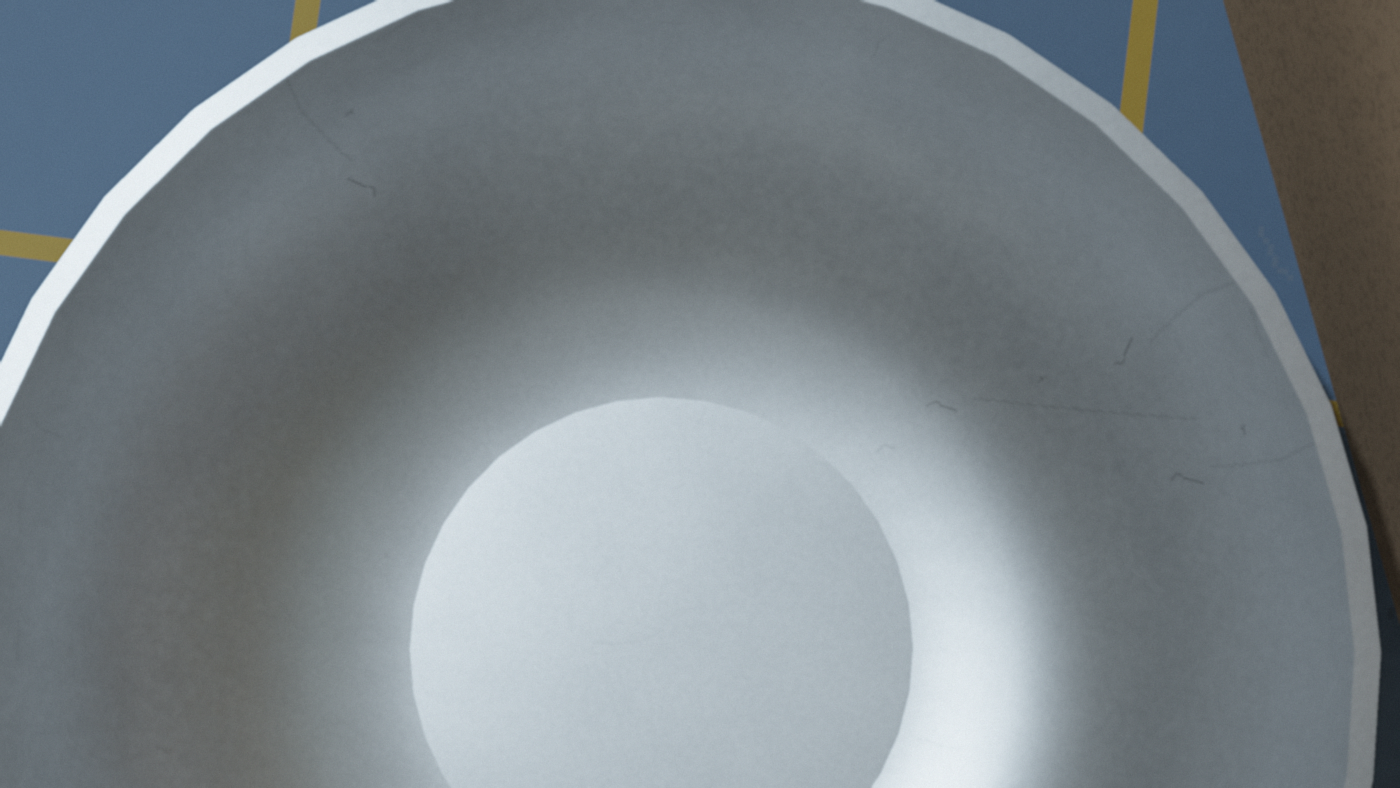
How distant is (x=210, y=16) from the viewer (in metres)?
0.355

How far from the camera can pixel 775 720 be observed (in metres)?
0.344

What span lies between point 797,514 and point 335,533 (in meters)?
0.061

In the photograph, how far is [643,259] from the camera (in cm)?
34.4

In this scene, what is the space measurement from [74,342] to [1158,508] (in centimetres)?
13.6

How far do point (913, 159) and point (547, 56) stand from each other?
0.048m

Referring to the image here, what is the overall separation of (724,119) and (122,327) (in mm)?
79

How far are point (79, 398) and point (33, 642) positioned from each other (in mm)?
30

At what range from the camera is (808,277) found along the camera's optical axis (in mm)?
343

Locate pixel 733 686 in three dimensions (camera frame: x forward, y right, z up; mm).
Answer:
(344, 4, -39)

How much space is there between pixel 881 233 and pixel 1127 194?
3.8cm

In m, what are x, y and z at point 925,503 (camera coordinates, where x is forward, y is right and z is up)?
(0.345, 0.030, -0.015)

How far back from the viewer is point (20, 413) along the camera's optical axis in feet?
1.000

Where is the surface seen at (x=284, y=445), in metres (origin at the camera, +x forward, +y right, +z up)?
(0.339, -0.054, -0.007)

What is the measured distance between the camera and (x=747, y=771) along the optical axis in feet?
1.126

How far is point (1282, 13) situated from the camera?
0.328 meters

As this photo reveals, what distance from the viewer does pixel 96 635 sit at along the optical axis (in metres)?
0.324

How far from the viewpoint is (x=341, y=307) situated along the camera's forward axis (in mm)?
337
